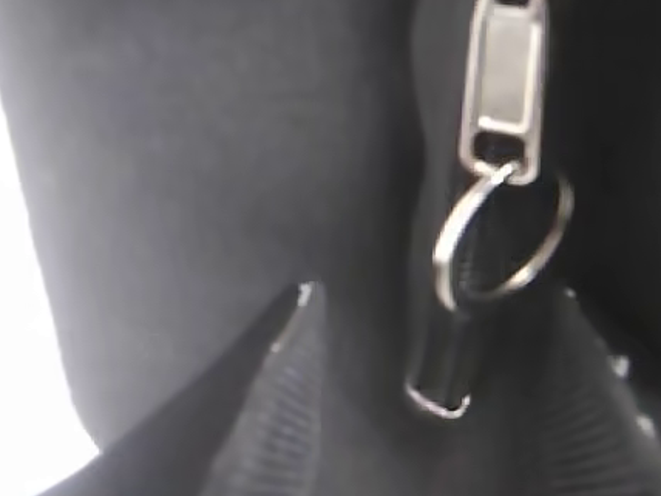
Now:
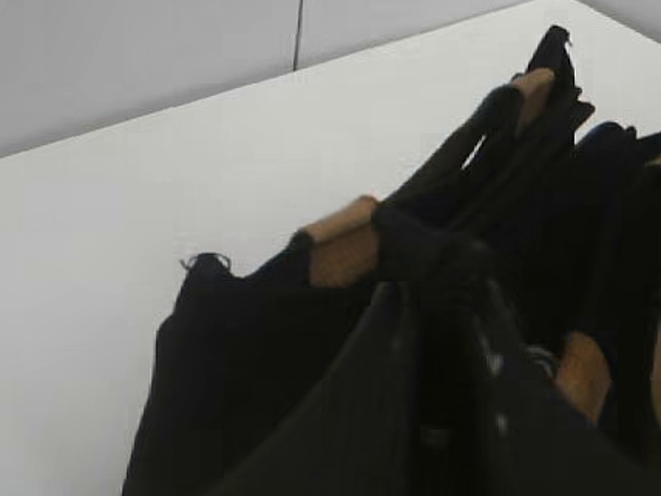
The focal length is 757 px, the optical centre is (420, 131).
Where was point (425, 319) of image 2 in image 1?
on the gripper
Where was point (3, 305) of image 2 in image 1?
out of view
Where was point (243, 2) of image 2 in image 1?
out of view
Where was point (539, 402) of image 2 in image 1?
on the gripper
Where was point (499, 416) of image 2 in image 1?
on the gripper
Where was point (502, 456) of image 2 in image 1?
on the gripper
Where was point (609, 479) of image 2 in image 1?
on the gripper
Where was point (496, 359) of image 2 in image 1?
on the gripper
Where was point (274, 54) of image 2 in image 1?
out of view
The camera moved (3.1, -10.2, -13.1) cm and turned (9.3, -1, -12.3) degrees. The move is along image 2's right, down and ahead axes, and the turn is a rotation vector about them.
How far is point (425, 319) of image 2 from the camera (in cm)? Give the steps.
In image 1: it moves with the camera, so can't triangulate
Depth ≈ 10.5 cm
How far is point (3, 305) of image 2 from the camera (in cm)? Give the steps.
In image 1: out of view, so can't triangulate
Depth ≈ 39.9 cm
